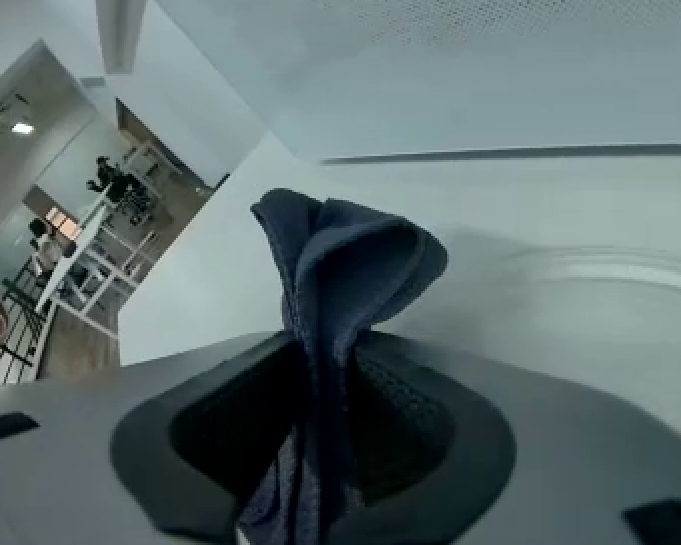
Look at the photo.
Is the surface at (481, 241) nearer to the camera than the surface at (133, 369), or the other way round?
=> The surface at (133, 369)
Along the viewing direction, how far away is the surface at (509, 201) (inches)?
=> 6.3in
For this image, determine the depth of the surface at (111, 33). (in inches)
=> 42.6in
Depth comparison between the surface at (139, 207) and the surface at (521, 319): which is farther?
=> The surface at (139, 207)
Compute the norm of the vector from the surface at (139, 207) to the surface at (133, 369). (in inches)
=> 221.6in
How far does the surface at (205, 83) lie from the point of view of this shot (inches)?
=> 45.0in
